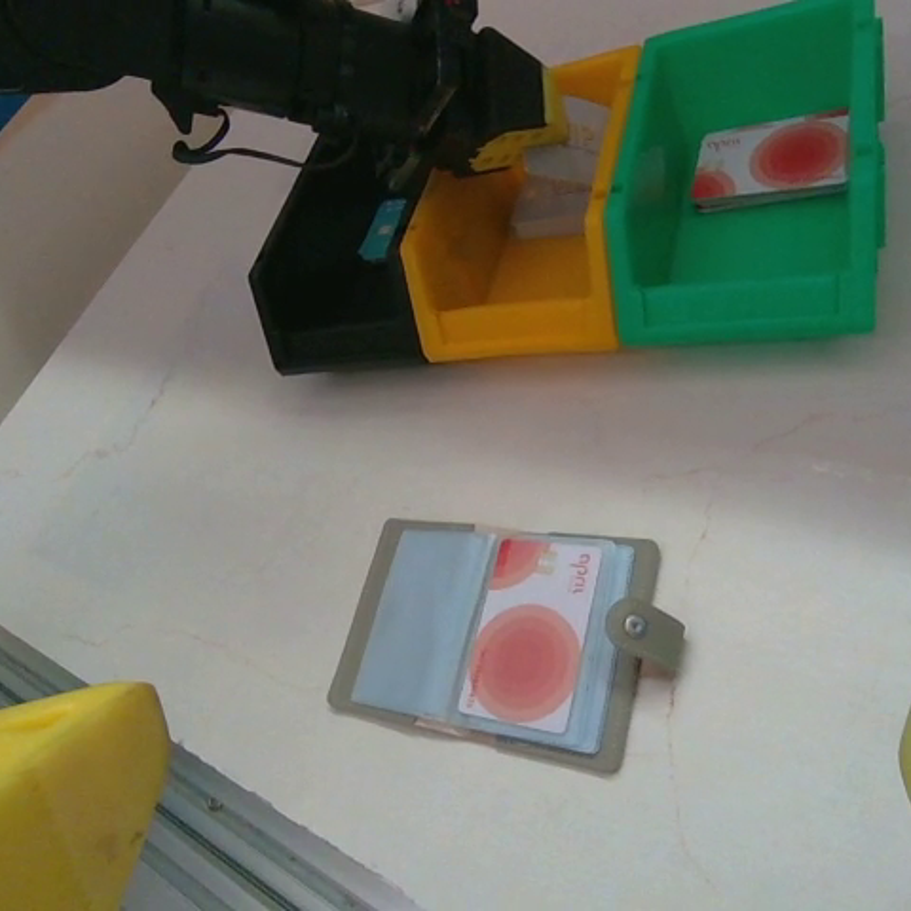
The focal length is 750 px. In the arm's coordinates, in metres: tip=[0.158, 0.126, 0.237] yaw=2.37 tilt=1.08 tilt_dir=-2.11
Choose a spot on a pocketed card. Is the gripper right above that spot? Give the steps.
Pocketed card: at (534, 621)
Spot straight below the gripper: (776, 855)
Offset right in the image ≈ -0.091 m
Offset up in the image ≈ 0.100 m
Image right, in the arm's axes = (cos(yaw), sin(yaw)) = (cos(2.37), sin(2.37)) = (-0.717, 0.697)
Image up, in the arm's axes = (-sin(yaw), cos(yaw)) = (-0.697, -0.717)
Move = offset right * image right + offset up * image up = -0.091 * (-0.717, 0.697) + 0.100 * (-0.697, -0.717) = (-0.004, -0.135) m
Target = tip + move = (0.158, 0.126) + (-0.004, -0.135) = (0.154, -0.009) m
Length of the move = sqrt((-0.004)^2 + (-0.135)^2) = 0.135 m
Lined up (within 0.02 m)? 0.135 >= 0.02, so no
